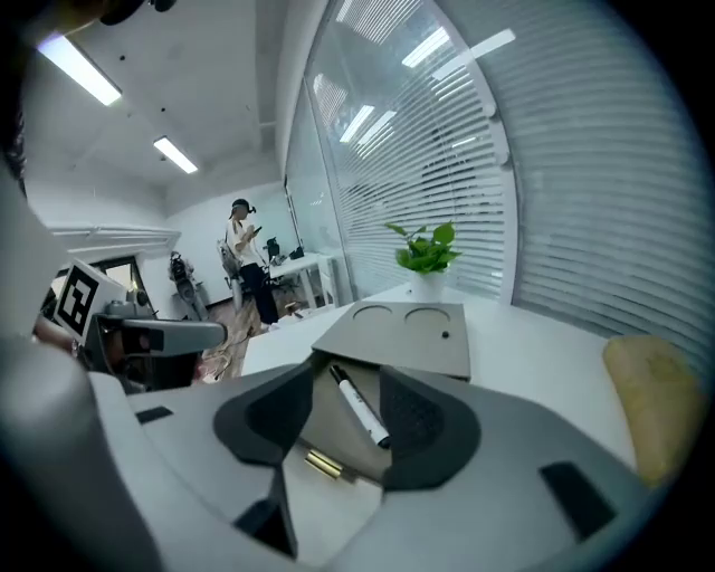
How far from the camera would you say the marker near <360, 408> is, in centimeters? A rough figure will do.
18 centimeters.
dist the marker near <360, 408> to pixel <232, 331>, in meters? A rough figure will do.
2.47 meters.
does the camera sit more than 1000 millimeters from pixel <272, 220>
Yes.
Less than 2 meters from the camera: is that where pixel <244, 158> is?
No.
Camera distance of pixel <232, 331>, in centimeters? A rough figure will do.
198 centimeters.
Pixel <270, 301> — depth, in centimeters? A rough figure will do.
190 centimeters.
